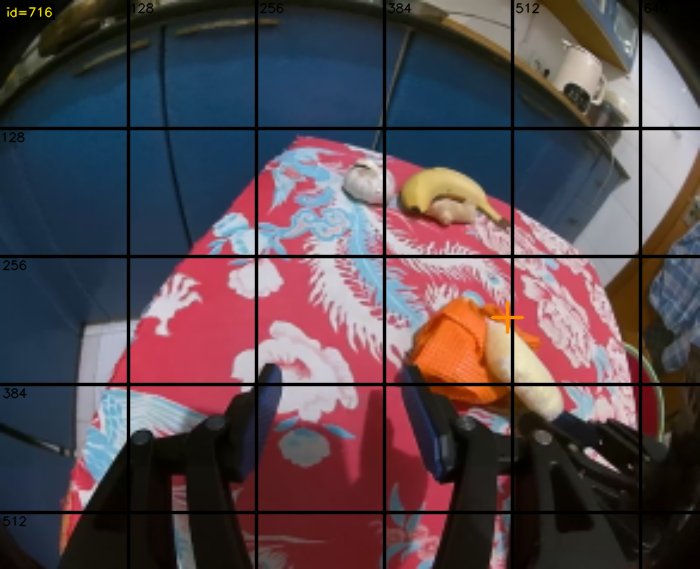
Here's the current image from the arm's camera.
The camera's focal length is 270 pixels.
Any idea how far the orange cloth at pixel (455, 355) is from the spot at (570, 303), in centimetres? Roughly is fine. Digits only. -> 26
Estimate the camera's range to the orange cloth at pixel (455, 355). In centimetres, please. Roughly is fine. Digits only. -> 14
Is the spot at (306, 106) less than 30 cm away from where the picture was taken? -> no
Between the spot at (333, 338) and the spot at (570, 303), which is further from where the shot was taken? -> spot at (570, 303)
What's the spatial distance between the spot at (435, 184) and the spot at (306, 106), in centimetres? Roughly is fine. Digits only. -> 26
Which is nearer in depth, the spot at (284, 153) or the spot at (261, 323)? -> spot at (261, 323)
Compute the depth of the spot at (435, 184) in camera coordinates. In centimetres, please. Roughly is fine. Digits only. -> 28
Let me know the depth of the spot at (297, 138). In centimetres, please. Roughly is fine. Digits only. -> 37
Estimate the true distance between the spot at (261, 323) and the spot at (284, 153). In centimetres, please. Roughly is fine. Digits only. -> 26
